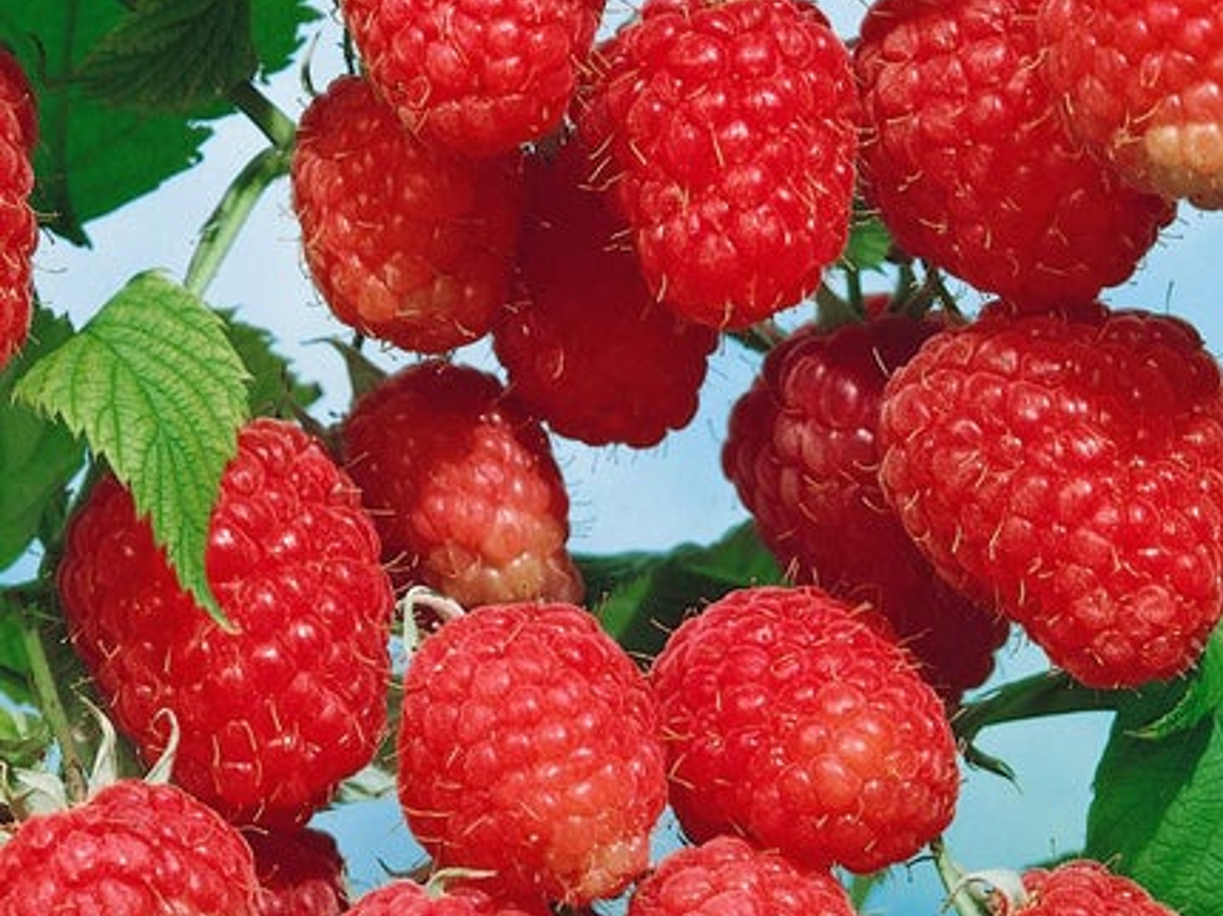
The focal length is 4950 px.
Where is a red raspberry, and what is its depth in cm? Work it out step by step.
Position in the image: (271, 644)
Edges: (243, 428), (282, 823)
Size in pixels = √((282 − 243)² + (823 − 428)²) = 397 px
Physical size ≈ 2.7 cm
Depth = focal length × physical size ÷ size in pixels = 4950 × 2.7 ÷ 397 = 33.7 cm
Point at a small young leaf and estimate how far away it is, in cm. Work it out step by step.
Position in the image: (152, 408)
Edges: (118, 294), (217, 615)
Size in pixels = √((217 − 118)² + (615 − 294)²) = 336 px
Physical size ≈ 2.2 cm
Depth = focal length × physical size ÷ size in pixels = 4950 × 2.2 ÷ 336 = 32.4 cm
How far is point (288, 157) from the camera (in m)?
0.351
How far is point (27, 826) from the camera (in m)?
0.324
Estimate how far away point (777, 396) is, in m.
0.363
